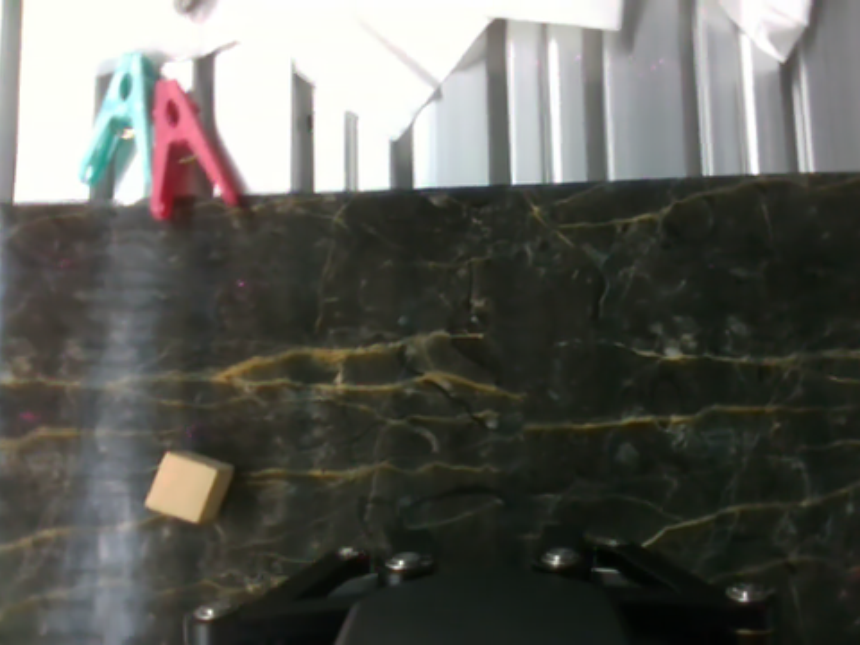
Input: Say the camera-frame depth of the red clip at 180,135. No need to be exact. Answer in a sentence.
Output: The distance between the lens and the red clip at 180,135 is 31 centimetres.
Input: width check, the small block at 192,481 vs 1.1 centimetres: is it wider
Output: yes
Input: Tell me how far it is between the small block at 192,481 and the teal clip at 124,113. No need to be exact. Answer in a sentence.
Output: The teal clip at 124,113 lies at a distance from the small block at 192,481 of about 14 centimetres.
